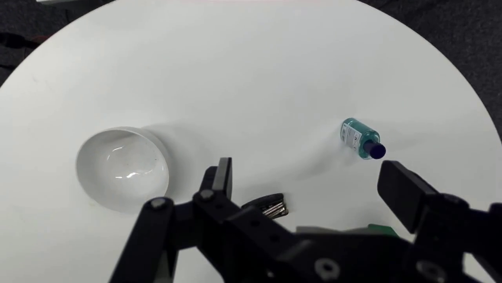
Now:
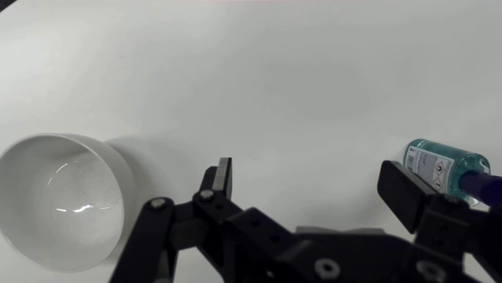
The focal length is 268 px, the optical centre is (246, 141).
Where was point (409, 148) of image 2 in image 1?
[343, 124]
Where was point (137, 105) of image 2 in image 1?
[164, 102]
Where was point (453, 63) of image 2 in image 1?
[371, 70]
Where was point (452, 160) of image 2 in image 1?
[361, 134]
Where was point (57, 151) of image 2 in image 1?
[111, 137]
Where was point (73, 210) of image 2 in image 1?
[126, 177]
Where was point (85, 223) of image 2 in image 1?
[133, 184]
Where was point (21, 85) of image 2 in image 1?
[73, 90]
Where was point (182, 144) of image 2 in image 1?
[197, 127]
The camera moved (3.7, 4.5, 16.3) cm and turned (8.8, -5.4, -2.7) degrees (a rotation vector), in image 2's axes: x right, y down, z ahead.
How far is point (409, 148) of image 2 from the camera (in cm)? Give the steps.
Match in image 1: (343, 124)
Lens distortion: small
Without the rotation = (343, 124) rotated by (-8.8, 5.4, 2.7) degrees = (373, 171)
Shift in x = 373 - 409 = -36 px
Pixels from centre = 373 - 246 = 127 px
Depth = (focal length × move right - pixels from centre × move ahead) / shift = (268 × 3.7 - 127 × 16.3) / (-36) = (991.6 - 2070.1) / (-36) = -1078.5 / (-36) = 30.0 cm
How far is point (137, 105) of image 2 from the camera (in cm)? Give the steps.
Match in image 1: (164, 102)
Lens distortion: small
Without the rotation = (164, 102) rotated by (-8.8, 5.4, 2.7) degrees = (193, 141)
Shift in x = 193 - 137 = 56 px
Pixels from centre = 193 - 246 = -53 px
Depth = (focal length × move right - pixels from centre × move ahead) / shift = (268 × 3.7 - (-53) × 16.3) / 56 = (991.6 - (-863.9)) / 56 = 1855.5 / 56 = 33.1 cm
